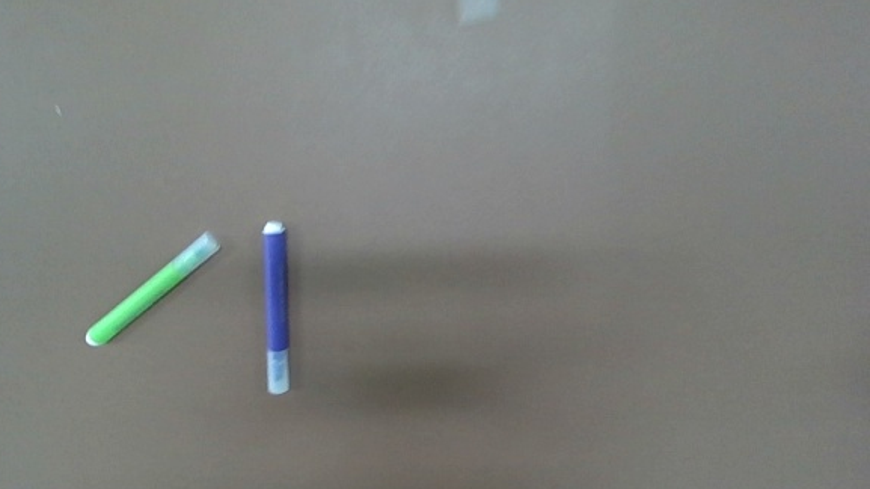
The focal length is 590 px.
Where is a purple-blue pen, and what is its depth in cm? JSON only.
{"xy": [275, 234], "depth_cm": 42.5}
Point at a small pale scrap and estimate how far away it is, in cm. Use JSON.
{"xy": [480, 2], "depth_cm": 38.3}
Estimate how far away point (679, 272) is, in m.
0.426
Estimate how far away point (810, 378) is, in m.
0.444
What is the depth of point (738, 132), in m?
0.397
